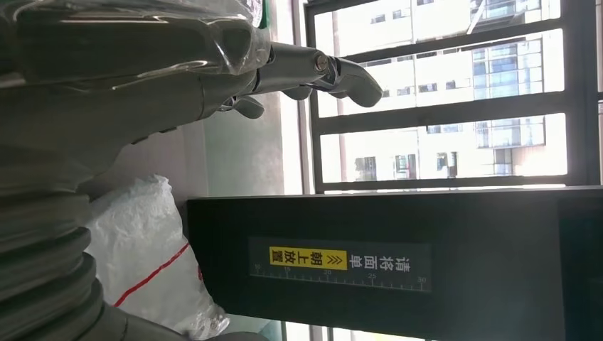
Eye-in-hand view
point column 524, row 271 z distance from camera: 251 mm
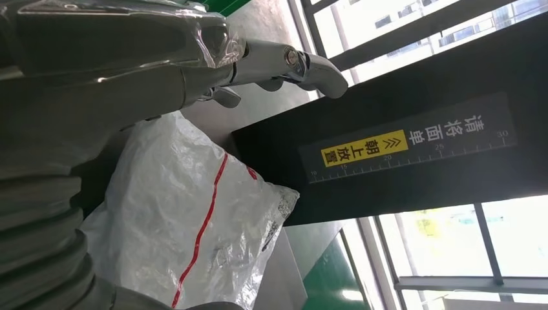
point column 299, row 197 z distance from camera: 326 mm
